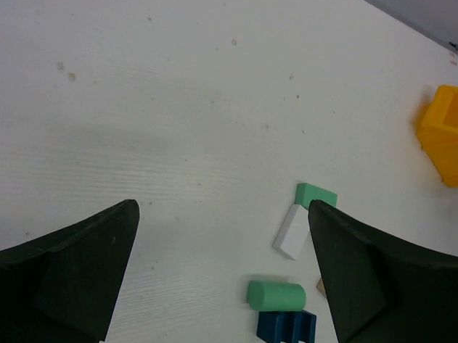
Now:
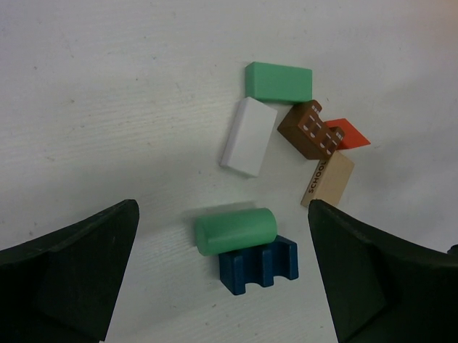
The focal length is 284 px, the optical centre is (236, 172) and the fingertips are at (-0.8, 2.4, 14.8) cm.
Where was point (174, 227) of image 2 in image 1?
[236, 284]
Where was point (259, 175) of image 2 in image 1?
[298, 259]
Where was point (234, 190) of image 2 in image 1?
[279, 266]
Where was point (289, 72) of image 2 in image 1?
[325, 194]
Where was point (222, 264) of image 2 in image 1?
[263, 322]
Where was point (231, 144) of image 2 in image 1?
[283, 233]
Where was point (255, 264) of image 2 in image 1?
[289, 327]
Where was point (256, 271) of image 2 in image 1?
[288, 333]
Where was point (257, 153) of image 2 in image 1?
[299, 243]
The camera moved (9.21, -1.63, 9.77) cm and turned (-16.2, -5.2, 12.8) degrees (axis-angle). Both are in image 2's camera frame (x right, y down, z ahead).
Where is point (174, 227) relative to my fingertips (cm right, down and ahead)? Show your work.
Match in image 1: (236, 284)
Lens distortion: small
With the camera's turn undone = (236, 284) rotated by (16.2, 5.2, -12.8) degrees = (276, 194)
Shift in x = 276 - 174 = 102 px
Pixels from centre = 276 - 236 = 40 px
Depth = (focal length × move right - pixels from centre × move ahead) / shift = (284 × 9.21 - 40 × 9.77) / 102 = (2615.64 - 390.8) / 102 = 2224.84 / 102 = 21.8 cm
Right of the camera = (x - centre x) × depth / focal length = (174 - 236) × 21.8 / 284 = -4.8 cm
Down from the camera = (y - centre y) × depth / focal length = (227 - 172) × 21.8 / 284 = 4.2 cm
From the fingertips = (right, down, depth) - fingertips = (-4.8, 4.2, 21.8) - (-0.8, 2.4, 14.8) = (-4.0, 1.8, 7.0) cm
Between the fingers? no
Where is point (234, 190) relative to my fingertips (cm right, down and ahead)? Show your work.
Match in image 1: (279, 266)
Lens distortion: small
With the camera's turn undone = (279, 266) rotated by (16.2, 5.2, -12.8) degrees = (314, 170)
Shift in x = 314 - 234 = 80 px
Pixels from centre = 314 - 236 = 78 px
Depth = (focal length × move right - pixels from centre × move ahead) / shift = (284 × 9.21 - 78 × 9.77) / 80 = (2615.64 - 762.06) / 80 = 1853.58 / 80 = 23.2 cm
Right of the camera = (x - centre x) × depth / focal length = (234 - 236) × 23.2 / 284 = -0.2 cm
Down from the camera = (y - centre y) × depth / focal length = (190 - 172) × 23.2 / 284 = 1.5 cm
From the fingertips = (right, down, depth) - fingertips = (-0.2, 1.5, 23.2) - (-0.8, 2.4, 14.8) = (0.6, -0.9, 8.4) cm
Between the fingers? no
